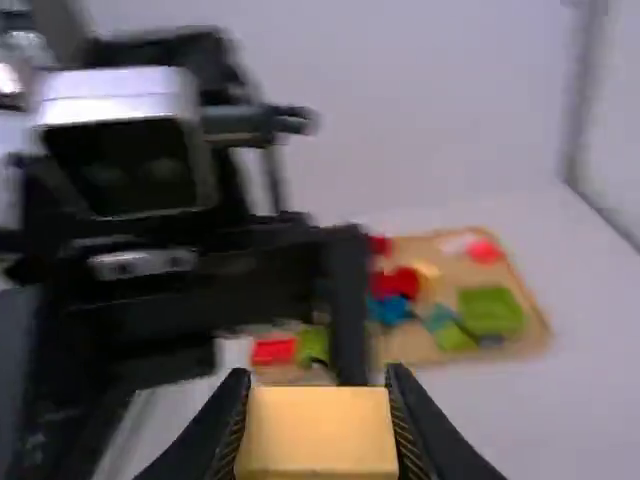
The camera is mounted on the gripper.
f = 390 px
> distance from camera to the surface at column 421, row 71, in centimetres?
65.6 centimetres, roughly.
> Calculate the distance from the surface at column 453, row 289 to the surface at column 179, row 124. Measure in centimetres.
Roughly 52.1 centimetres.
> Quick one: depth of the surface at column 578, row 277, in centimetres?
I'd say 53.8 centimetres.
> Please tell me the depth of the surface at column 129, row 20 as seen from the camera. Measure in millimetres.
I'd estimate 639 millimetres.
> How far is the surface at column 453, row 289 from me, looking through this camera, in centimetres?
56.3 centimetres from the camera.
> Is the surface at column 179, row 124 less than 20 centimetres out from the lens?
yep
